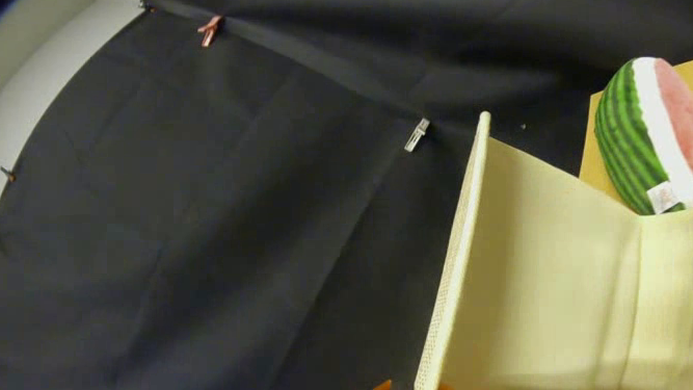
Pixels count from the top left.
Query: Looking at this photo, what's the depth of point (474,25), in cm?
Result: 64.9
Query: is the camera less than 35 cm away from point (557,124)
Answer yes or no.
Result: No.
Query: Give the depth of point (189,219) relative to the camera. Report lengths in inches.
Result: 32.4
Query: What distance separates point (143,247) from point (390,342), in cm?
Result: 71.6
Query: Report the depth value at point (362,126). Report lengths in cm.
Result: 96.7
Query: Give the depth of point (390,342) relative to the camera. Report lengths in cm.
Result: 80.1
